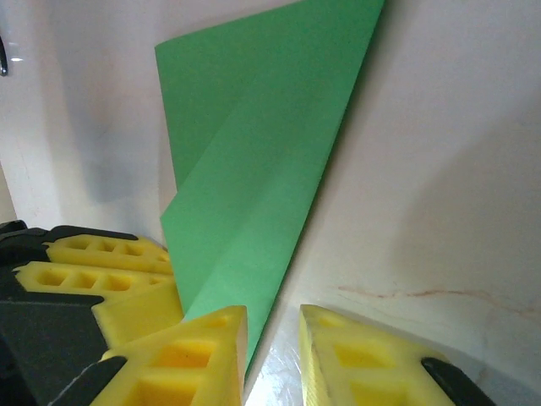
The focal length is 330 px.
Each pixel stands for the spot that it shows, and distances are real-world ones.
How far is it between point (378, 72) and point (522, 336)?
0.195ft

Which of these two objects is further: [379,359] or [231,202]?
[231,202]

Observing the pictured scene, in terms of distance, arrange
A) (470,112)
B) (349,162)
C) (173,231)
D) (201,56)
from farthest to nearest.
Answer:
(173,231) → (201,56) → (349,162) → (470,112)

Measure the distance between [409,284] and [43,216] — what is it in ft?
1.406

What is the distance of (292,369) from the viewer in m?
0.117

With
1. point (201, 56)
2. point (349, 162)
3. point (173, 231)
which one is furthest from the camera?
point (173, 231)

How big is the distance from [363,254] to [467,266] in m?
0.024

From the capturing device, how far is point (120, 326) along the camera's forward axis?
11.5cm

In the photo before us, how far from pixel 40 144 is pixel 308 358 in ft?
1.083

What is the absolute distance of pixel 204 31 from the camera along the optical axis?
0.339 ft

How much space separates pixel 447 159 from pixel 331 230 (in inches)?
1.36

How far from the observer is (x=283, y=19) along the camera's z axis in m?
0.081

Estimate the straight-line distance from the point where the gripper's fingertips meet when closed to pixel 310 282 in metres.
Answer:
0.016

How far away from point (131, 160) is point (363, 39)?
135 mm

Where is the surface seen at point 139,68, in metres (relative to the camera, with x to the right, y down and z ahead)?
(-0.055, -0.057, 0.140)

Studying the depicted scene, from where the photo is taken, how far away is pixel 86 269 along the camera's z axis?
0.428 ft

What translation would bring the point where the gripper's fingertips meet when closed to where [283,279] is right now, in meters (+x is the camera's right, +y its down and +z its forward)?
(0.003, -0.009, 0.014)

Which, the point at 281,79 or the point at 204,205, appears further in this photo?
the point at 204,205

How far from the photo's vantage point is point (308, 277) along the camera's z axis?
0.328 feet

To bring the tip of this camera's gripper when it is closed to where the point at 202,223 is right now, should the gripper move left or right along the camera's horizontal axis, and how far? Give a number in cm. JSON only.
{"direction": "left", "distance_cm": 2.5}

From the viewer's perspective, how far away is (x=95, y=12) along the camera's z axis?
15.6cm

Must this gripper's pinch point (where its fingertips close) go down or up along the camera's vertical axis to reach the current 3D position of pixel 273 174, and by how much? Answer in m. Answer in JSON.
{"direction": "up", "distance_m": 0.042}

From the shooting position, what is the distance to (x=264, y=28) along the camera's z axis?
86mm

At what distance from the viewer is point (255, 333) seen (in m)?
0.122

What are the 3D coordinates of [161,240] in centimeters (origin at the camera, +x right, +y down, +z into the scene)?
(-5.5, 1.9, 16.9)

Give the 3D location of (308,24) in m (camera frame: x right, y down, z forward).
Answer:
(0.009, -0.041, 0.076)

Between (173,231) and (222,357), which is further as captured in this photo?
(173,231)
